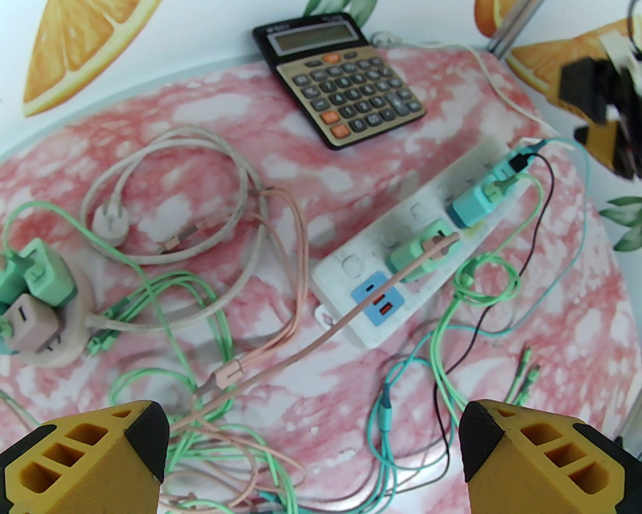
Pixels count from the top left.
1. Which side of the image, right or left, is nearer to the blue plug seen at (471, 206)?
Right.
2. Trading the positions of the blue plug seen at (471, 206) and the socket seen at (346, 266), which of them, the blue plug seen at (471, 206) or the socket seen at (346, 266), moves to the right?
The socket.
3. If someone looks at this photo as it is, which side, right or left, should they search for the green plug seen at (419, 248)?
Right.
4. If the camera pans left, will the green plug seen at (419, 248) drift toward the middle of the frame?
No.
